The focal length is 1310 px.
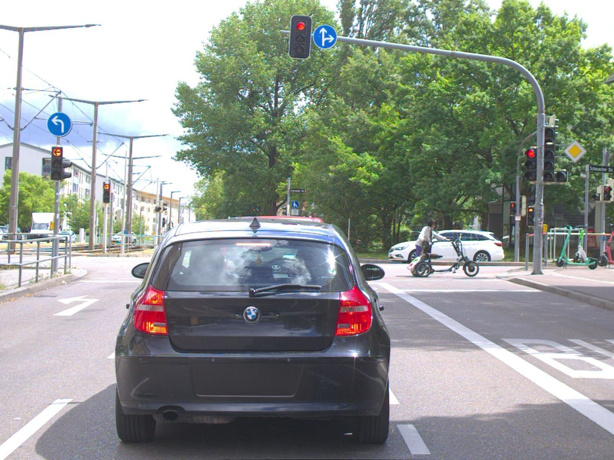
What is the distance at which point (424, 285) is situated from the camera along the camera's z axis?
91.2ft

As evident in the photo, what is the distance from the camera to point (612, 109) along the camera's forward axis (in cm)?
6246

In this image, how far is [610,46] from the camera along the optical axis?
6059 centimetres

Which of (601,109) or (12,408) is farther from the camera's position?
(601,109)

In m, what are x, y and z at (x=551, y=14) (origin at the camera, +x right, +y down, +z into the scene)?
(11.67, -10.23, 62.67)

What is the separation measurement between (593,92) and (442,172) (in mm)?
8670

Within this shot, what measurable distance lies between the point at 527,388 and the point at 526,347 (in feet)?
11.8

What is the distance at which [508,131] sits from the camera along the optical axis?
5923cm

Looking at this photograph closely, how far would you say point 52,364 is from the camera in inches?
498

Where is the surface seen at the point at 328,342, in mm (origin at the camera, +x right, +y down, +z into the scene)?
(124, 653, 7717)

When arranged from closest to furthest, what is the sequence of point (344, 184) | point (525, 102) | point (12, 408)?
point (12, 408)
point (525, 102)
point (344, 184)

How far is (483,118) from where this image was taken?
59274 millimetres

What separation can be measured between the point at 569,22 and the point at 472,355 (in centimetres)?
5305

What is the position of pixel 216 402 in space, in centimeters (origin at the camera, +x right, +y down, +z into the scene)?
(-52, 99, 758)

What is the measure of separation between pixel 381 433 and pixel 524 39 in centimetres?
5498

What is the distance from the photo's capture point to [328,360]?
7651mm

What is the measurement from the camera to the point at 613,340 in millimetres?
15992

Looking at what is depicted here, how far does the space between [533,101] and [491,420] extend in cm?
4995

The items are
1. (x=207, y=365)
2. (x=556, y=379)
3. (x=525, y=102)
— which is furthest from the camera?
(x=525, y=102)

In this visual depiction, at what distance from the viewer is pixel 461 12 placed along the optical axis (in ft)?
237

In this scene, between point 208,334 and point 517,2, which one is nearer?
point 208,334

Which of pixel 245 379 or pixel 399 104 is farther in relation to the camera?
pixel 399 104

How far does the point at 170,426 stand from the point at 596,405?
4.07 meters
